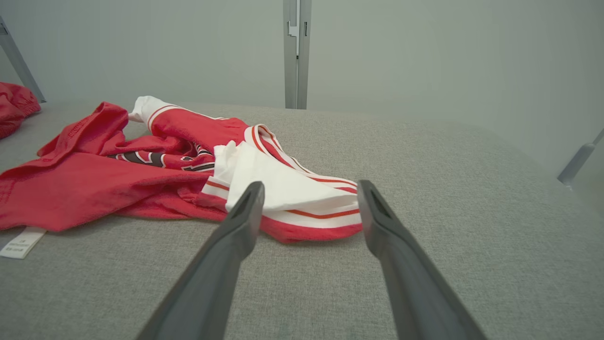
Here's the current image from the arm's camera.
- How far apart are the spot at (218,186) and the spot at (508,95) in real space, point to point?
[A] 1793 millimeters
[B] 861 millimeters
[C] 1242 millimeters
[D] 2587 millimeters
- B
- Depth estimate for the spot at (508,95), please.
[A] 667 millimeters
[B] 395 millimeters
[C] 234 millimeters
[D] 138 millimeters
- A
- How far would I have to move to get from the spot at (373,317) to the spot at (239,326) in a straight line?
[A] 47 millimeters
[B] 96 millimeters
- B
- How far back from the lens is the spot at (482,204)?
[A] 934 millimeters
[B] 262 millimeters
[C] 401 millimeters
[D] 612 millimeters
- B
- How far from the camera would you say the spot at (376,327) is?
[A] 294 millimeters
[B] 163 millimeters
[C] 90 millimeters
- B
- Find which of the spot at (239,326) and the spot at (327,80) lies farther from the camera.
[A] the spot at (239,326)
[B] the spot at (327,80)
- B
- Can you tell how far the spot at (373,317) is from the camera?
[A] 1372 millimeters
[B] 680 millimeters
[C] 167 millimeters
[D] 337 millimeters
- C
